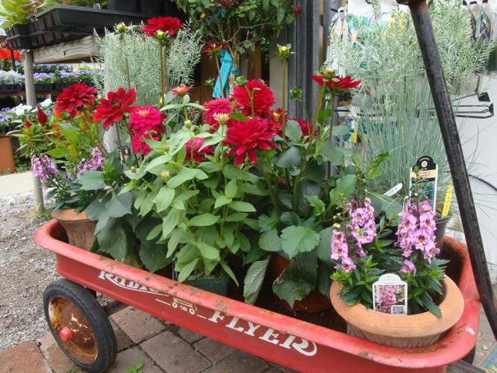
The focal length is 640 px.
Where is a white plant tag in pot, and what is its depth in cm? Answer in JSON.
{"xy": [390, 295], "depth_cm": 131.3}
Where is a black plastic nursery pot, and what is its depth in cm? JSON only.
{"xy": [212, 285], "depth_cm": 163.2}
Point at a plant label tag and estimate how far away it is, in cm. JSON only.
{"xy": [425, 178], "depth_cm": 146.5}
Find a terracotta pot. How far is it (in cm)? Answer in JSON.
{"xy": [400, 324], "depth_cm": 124.8}
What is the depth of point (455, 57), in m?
1.71
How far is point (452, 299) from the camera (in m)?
1.32
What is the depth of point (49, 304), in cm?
194.4
